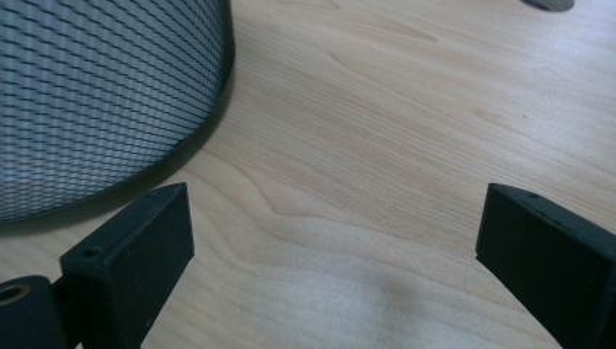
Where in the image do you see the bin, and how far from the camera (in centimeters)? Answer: (93, 93), 10.2 cm
